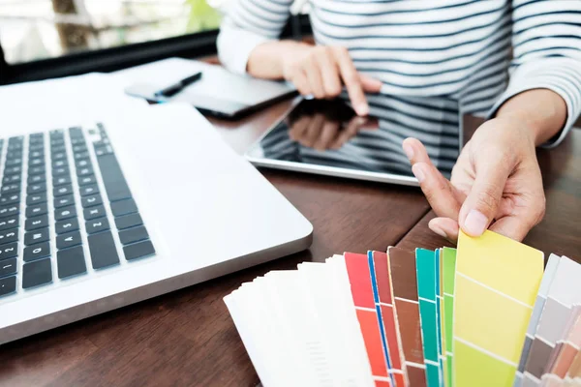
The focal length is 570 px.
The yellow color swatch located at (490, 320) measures 5.1 centimeters across.
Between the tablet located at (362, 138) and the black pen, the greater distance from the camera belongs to the black pen.
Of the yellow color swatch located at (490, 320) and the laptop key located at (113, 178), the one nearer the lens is the yellow color swatch.
